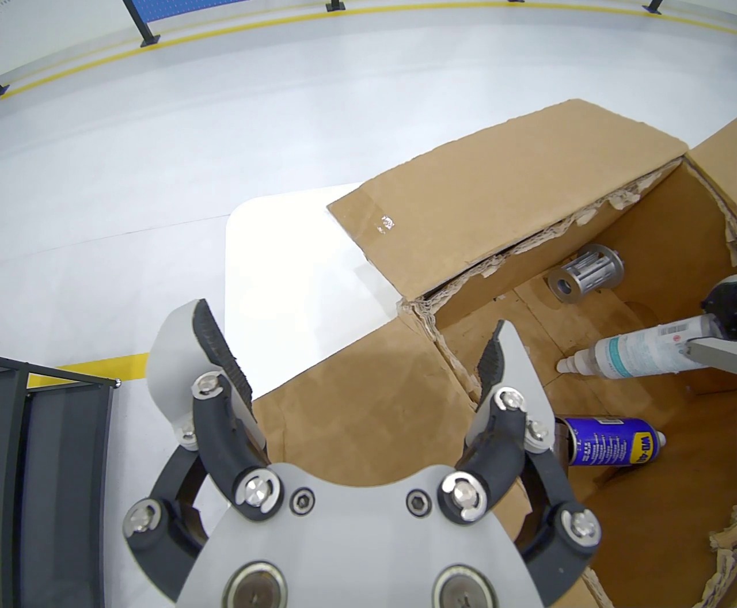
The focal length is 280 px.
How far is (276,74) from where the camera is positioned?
5.301 ft

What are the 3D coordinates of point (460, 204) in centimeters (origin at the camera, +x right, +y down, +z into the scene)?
(7.0, -7.1, 18.7)

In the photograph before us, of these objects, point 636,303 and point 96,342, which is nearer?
point 636,303

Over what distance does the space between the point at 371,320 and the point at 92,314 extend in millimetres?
1361

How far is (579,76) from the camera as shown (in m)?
1.543

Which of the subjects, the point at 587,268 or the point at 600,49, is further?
the point at 600,49

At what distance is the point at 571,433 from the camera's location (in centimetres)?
23.7

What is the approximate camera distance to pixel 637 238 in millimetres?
279

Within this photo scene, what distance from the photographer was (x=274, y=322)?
0.327m

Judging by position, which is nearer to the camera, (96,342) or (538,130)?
(538,130)

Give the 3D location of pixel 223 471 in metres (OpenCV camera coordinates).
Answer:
(-0.033, 0.039, 0.065)

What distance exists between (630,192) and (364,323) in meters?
0.264

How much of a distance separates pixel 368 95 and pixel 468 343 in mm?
1733

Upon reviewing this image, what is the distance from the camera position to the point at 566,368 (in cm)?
29.4

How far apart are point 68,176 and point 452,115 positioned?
83.22 inches

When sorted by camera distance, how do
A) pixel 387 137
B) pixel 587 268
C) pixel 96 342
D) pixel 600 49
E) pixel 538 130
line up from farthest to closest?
pixel 600 49
pixel 387 137
pixel 96 342
pixel 587 268
pixel 538 130

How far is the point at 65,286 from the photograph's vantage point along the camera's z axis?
114.6 centimetres

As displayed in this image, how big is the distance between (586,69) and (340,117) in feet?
5.285

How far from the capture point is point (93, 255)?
3.935 ft

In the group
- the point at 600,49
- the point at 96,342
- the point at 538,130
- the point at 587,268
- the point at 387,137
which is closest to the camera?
the point at 538,130

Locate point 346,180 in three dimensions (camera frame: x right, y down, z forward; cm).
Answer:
(-5.1, -61.0, 130.2)

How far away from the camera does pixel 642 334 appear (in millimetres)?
220

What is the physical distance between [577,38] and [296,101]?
2018 millimetres
